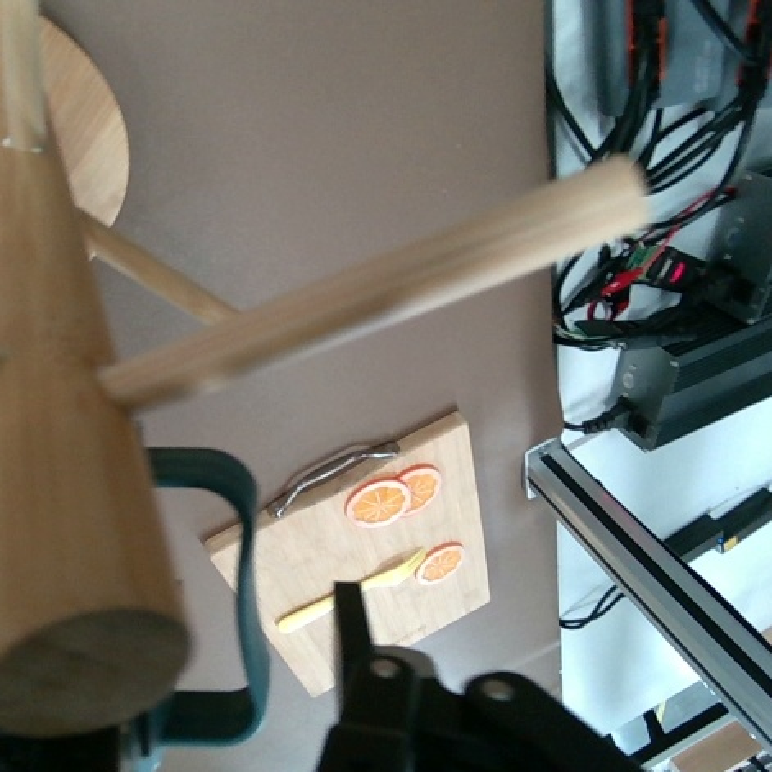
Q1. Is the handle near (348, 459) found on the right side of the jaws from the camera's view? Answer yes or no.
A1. yes

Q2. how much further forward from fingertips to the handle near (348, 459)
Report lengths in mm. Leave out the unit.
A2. 348

